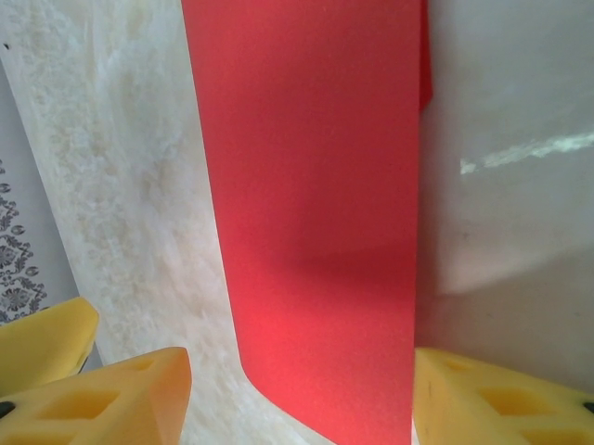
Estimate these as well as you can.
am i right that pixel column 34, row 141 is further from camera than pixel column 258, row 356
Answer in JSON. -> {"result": true}
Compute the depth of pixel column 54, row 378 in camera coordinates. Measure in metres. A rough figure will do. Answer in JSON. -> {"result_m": 0.16}
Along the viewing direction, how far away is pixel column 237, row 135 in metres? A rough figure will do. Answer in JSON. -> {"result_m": 0.12}
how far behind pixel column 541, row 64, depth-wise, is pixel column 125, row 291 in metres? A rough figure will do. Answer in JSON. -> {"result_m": 0.24}
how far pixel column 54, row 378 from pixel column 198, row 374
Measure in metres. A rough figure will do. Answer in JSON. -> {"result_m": 0.09}
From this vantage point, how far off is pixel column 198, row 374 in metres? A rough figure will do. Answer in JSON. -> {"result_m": 0.23}
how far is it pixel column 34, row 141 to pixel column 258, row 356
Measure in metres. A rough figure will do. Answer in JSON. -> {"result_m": 0.45}
